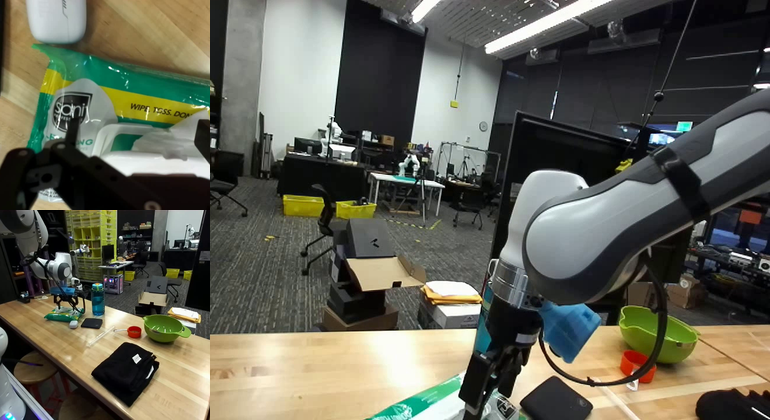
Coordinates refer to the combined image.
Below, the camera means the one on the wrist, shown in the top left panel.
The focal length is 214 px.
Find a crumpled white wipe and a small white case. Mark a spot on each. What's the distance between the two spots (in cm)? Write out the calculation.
Crumpled white wipe: at (169, 140), depth ~ 17.7 cm
Small white case: at (57, 20), depth ~ 16.7 cm
Gap across the image ~ 13.1 cm
Depth gap = 17.7 - 16.7 = 1.0 cm
Total distance = sqrt(gap across the image**2 + depth gap**2) = sqrt(13.1**2 + 1.0**2) = 13.1 cm
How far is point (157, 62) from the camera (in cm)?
21.8
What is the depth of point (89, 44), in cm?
20.5
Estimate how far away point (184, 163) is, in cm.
16.4
